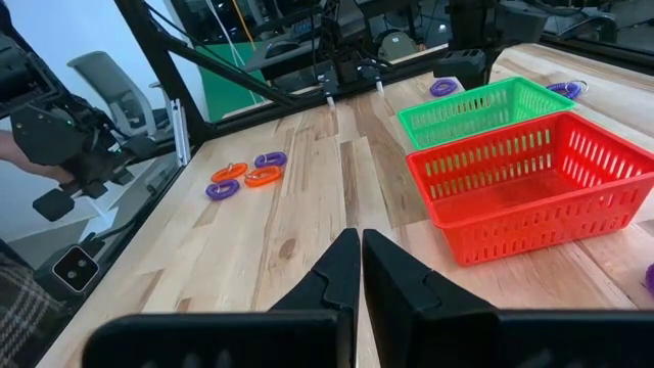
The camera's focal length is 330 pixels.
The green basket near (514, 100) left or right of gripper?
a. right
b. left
a. right
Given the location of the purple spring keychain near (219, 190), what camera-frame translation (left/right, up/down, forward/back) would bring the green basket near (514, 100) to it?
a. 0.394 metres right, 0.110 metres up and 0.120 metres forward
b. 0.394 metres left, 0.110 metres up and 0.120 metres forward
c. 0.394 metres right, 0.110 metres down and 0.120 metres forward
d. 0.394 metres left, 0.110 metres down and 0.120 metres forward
d. 0.394 metres left, 0.110 metres down and 0.120 metres forward
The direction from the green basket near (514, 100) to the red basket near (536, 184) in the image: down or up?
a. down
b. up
a. down
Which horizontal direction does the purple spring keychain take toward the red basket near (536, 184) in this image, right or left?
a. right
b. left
a. right
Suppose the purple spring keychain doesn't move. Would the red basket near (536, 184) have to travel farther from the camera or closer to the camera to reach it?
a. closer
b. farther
b. farther
